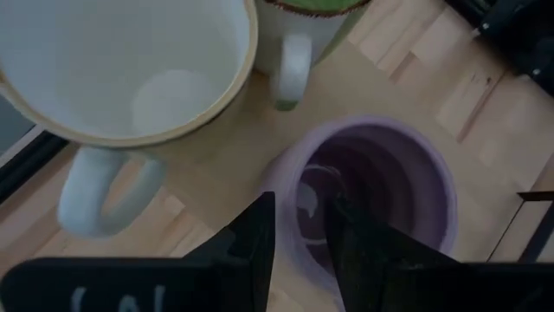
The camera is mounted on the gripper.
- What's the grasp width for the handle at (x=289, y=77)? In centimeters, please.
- Approximately 1.7cm.
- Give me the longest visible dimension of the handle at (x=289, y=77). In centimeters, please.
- Around 4.1cm long.
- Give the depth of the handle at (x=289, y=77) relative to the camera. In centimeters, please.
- 14.3cm or so.
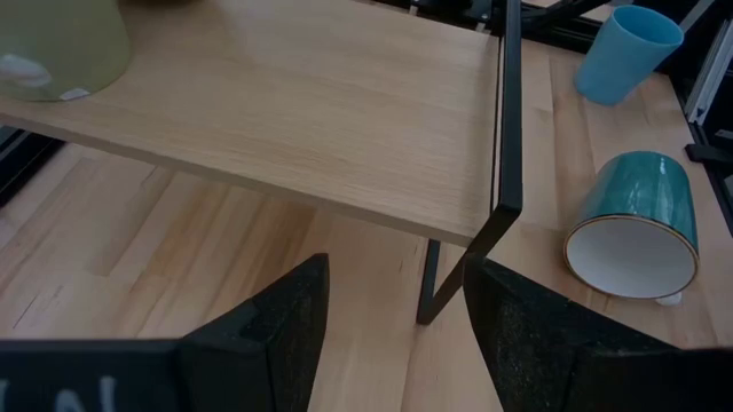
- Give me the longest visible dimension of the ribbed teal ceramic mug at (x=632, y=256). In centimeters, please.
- Around 13.9cm long.
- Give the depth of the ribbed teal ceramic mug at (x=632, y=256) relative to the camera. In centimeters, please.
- 32.2cm or so.
